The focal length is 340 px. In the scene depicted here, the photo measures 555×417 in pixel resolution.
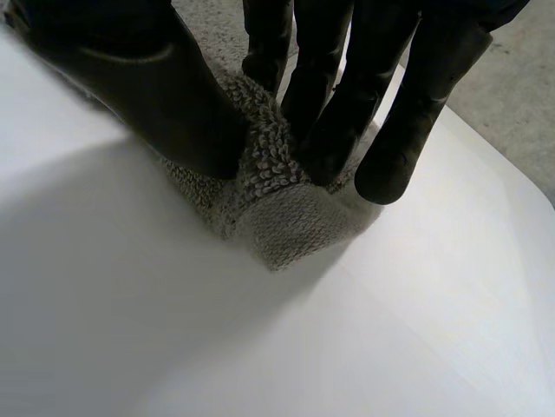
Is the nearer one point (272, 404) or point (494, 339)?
point (272, 404)

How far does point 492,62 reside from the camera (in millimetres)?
536

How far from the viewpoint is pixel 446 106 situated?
1.887 feet

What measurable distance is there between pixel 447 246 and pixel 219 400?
25.4 centimetres

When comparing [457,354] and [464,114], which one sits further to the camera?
[464,114]

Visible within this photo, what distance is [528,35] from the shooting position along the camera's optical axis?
19.81 inches

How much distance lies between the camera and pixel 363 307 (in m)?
0.241

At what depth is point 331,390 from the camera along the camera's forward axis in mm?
201

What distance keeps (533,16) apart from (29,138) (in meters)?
0.641

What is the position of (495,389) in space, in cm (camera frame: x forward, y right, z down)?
(26.7, 17.4, 14.5)

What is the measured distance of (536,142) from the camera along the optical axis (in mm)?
555

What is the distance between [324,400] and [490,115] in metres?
0.564

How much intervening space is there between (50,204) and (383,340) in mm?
221

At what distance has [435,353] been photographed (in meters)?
0.254

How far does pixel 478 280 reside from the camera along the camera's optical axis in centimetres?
32.3

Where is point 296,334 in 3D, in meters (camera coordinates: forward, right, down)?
(0.207, 0.013, 0.078)

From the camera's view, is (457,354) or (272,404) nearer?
(272,404)
